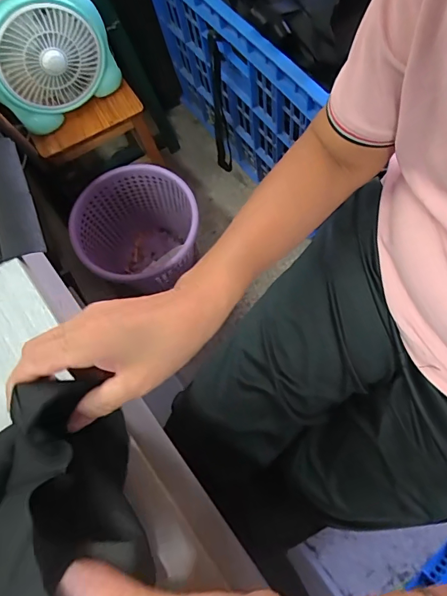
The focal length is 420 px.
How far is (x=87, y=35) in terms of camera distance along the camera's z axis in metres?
0.742

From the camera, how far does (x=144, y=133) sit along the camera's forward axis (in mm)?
916

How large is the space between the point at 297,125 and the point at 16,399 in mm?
650

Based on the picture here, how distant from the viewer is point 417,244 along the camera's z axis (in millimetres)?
369

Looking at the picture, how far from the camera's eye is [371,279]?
437 millimetres

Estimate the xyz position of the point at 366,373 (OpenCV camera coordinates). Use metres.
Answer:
(0.162, 0.083, 0.485)

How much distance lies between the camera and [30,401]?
292 mm

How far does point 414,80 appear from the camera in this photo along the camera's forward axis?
25.3 centimetres

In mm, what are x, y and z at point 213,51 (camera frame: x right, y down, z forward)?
(-20, -489, 783)

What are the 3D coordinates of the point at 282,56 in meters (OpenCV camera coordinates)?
(0.094, -0.389, 0.629)

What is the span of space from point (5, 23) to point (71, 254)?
0.469 meters

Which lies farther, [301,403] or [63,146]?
[63,146]

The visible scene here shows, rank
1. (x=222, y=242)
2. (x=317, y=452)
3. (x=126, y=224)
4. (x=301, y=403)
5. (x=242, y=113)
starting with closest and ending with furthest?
1. (x=222, y=242)
2. (x=301, y=403)
3. (x=317, y=452)
4. (x=242, y=113)
5. (x=126, y=224)

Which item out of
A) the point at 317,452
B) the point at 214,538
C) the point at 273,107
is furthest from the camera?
the point at 273,107

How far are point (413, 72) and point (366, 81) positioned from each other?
4.8 centimetres

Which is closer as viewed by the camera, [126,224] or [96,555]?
[96,555]

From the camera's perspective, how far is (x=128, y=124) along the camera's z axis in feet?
2.793

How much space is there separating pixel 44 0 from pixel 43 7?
1.2 cm

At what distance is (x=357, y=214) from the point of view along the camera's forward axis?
446mm

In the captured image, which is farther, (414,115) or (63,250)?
(63,250)

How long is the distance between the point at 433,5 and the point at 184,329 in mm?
257

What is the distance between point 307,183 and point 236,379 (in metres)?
0.224

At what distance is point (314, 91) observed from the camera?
0.614 metres
